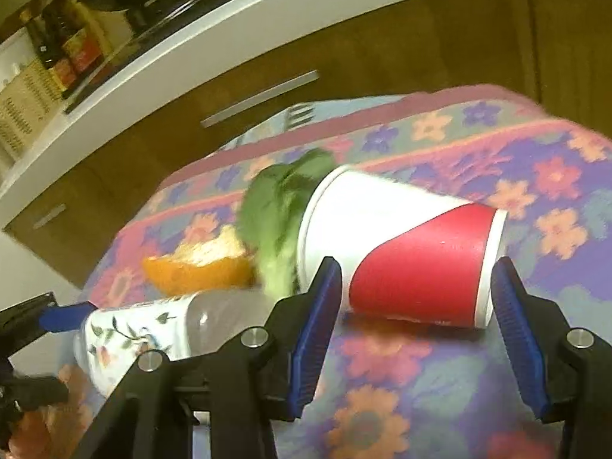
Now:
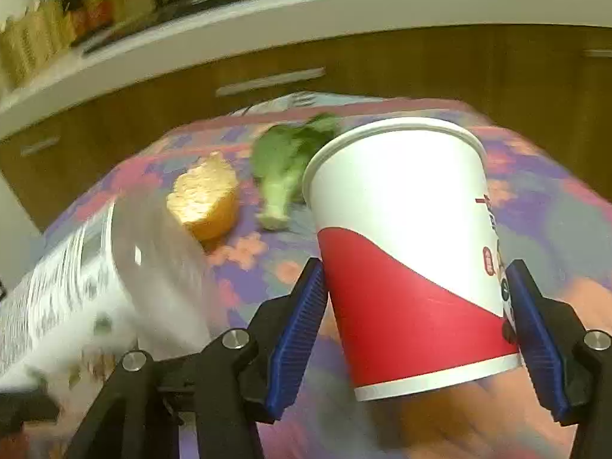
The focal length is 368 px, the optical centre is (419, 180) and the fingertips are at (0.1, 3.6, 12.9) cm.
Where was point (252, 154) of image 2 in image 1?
[245, 209]
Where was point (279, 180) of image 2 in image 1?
[274, 256]
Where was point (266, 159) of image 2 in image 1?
[259, 221]
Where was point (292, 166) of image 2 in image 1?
[287, 233]
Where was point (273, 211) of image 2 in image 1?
[274, 293]
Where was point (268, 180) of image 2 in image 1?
[263, 256]
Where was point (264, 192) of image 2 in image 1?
[260, 273]
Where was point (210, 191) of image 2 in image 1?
[208, 263]
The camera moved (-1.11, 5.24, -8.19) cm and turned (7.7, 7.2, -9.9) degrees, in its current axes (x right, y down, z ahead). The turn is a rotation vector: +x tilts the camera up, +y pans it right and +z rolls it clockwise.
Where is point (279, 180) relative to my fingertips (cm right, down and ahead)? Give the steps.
Same point in image 1: (274, 256)
Lens distortion: small
Without the rotation = (274, 256) rotated by (-7.7, -7.2, 9.9) degrees = (195, 282)
Parallax in y = 282 − 180 = 102 px
Pixels from centre = 282 − 180 = 102 px
Depth = (focal length × move down − pixels from centre × move ahead) / parallax = (368 × 5.24 − 102 × (-8.19)) / 102 = (1928.32 − (-835.38)) / 102 = 2763.7 / 102 = 27.1 cm
Right of the camera ≈ -10.9 cm
Down from the camera ≈ 0.1 cm
Offset = (right, down, depth) − fingertips = (-10.9, 0.1, 27.1) − (0.1, 3.6, 12.9) = (-11.0, -3.5, 14.2) cm
Is that point where the fingertips would close? no
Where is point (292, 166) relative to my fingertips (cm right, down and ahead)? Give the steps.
Same point in image 1: (287, 233)
Lens distortion: small
Without the rotation = (287, 233) rotated by (-7.7, -7.2, 9.9) degrees = (216, 259)
Parallax in y = 259 − 166 = 93 px
Pixels from centre = 259 − 180 = 79 px
Depth = (focal length × move down − pixels from centre × move ahead) / parallax = (368 × 5.24 − 79 × (-8.19)) / 93 = (1928.32 − (-647.01)) / 93 = 2575.33 / 93 = 27.7 cm
Right of the camera ≈ -9.9 cm
Down from the camera ≈ -1.1 cm
Offset = (right, down, depth) − fingertips = (-9.9, -1.1, 27.7) − (0.1, 3.6, 12.9) = (-10.0, -4.7, 14.8) cm
Is that point where the fingertips would close? no
